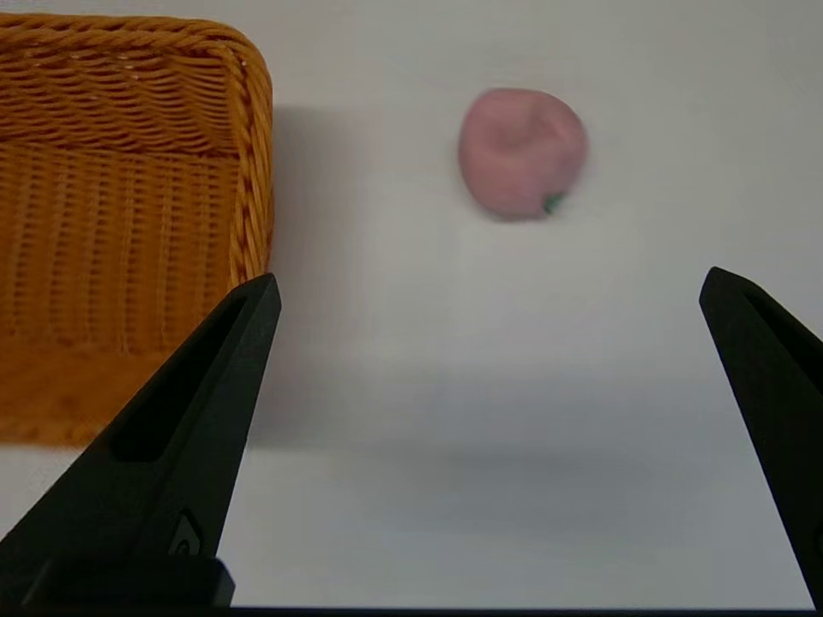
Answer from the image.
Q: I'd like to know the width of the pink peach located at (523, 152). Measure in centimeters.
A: 6.7cm or so.
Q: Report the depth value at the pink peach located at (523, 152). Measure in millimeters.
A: Roughly 278mm from the viewpoint.
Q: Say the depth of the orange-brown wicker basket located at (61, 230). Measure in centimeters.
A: Somewhere near 32.7cm.
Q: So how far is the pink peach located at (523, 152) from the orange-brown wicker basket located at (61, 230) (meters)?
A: Just about 0.274m.
